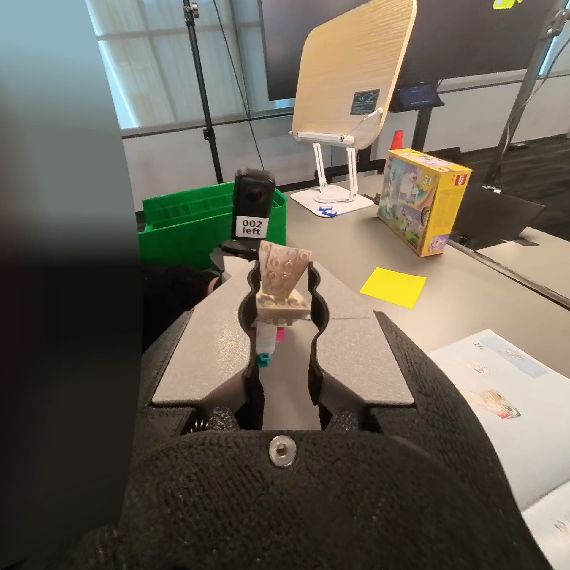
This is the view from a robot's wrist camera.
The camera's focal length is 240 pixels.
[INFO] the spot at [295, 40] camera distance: 119 cm
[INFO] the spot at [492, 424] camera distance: 21 cm
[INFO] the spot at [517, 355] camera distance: 26 cm
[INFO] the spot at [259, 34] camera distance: 220 cm
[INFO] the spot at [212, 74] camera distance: 229 cm
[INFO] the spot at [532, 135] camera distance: 343 cm
